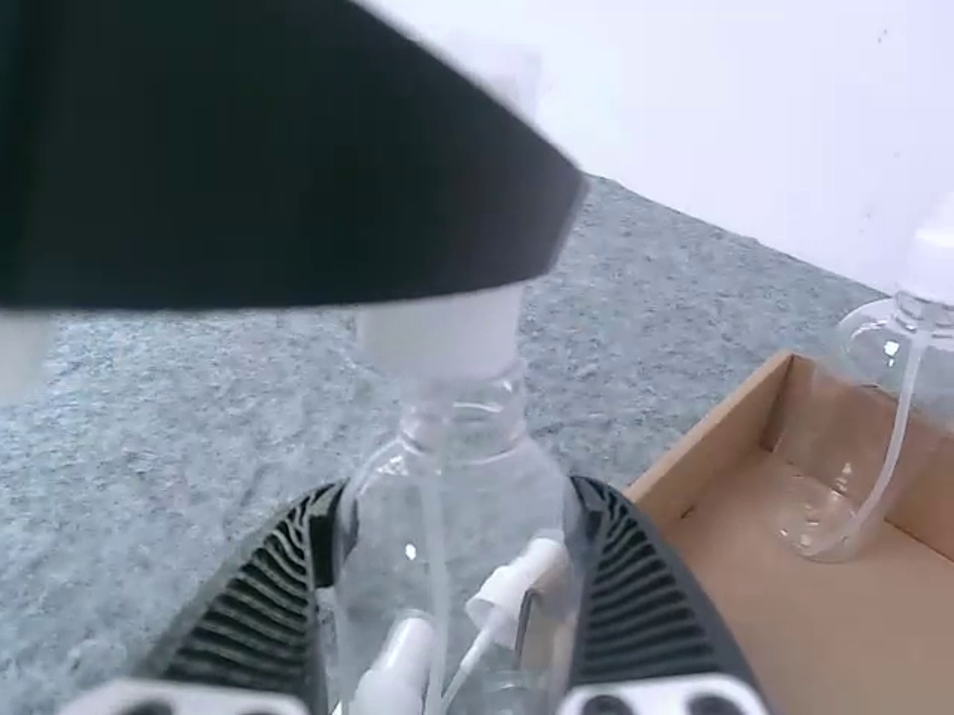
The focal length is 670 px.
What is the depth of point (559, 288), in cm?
38.0
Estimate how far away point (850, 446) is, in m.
0.254
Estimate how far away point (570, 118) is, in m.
0.489
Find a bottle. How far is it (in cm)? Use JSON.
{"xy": [436, 542], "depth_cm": 11.3}
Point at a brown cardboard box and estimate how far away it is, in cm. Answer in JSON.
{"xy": [853, 636], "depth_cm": 23.0}
